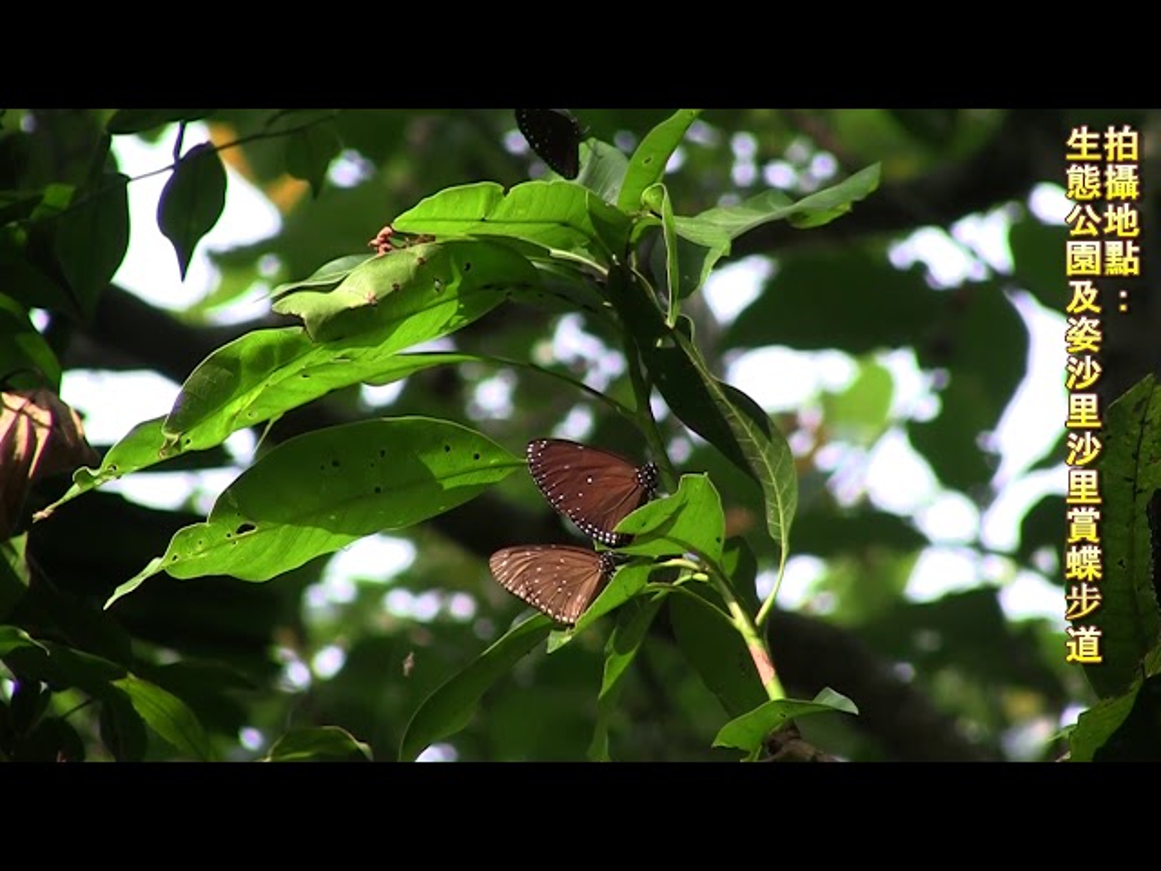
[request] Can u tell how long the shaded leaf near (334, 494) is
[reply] about 14.9 cm
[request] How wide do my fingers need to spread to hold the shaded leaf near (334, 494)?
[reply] about 4.1 cm
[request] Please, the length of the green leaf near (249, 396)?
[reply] about 16.1 cm
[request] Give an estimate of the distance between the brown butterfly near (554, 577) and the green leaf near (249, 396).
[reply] about 12.6 cm
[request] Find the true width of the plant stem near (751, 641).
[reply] about 0.7 cm
